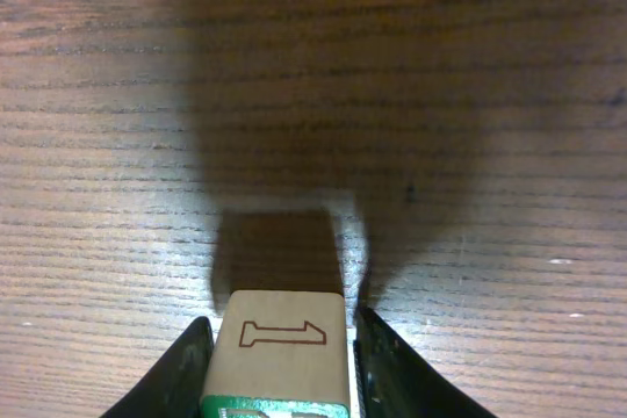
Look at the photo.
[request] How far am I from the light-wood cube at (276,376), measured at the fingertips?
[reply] 1.9 centimeters
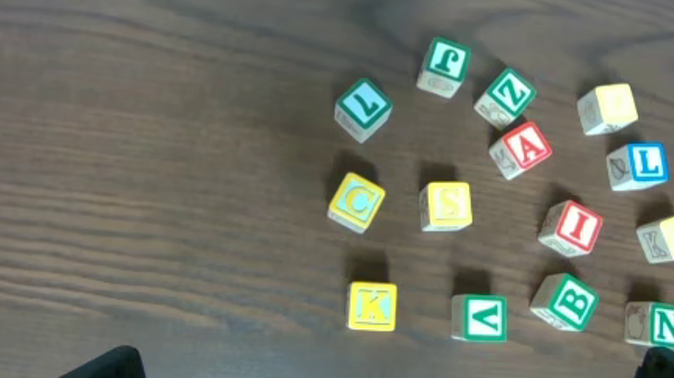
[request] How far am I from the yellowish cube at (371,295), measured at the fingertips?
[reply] 23.8 centimeters
